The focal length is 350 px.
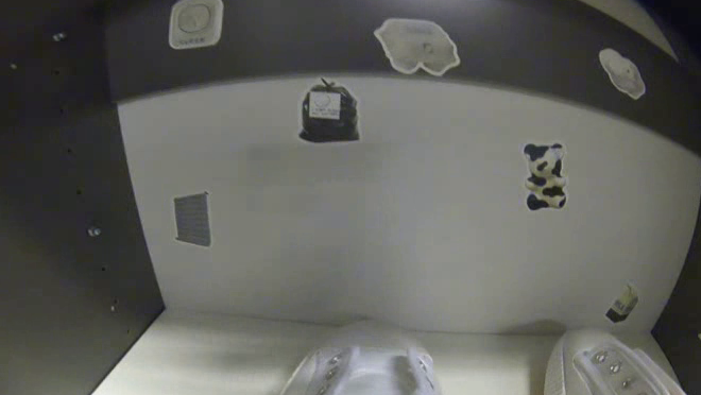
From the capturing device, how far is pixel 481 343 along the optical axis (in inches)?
9.64

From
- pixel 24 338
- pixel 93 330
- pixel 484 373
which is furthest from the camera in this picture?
pixel 484 373

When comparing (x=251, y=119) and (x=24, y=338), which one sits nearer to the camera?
(x=24, y=338)

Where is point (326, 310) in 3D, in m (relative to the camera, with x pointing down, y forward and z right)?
(0.097, 0.244, -0.016)

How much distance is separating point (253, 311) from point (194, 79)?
0.201 metres

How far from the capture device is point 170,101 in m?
0.188

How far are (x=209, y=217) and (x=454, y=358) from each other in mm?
218

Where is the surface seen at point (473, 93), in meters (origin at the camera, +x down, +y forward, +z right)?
(-0.073, 0.187, 0.076)

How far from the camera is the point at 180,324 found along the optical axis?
242 mm

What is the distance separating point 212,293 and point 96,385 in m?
0.125

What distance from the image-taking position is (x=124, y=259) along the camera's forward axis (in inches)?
7.95

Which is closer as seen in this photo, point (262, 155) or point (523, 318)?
point (262, 155)

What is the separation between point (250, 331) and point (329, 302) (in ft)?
0.236

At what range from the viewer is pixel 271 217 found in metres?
0.217

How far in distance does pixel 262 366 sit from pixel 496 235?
0.644 ft

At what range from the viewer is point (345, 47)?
18.0 cm

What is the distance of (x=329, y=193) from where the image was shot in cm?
21.1

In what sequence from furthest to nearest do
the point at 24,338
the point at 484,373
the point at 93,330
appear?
1. the point at 484,373
2. the point at 93,330
3. the point at 24,338

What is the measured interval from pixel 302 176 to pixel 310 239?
0.160 ft

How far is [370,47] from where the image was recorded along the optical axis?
179 mm

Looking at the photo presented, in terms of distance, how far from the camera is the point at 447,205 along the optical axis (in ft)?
0.696

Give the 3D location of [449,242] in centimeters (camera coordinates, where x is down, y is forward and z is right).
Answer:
(3.1, 22.1, 6.8)
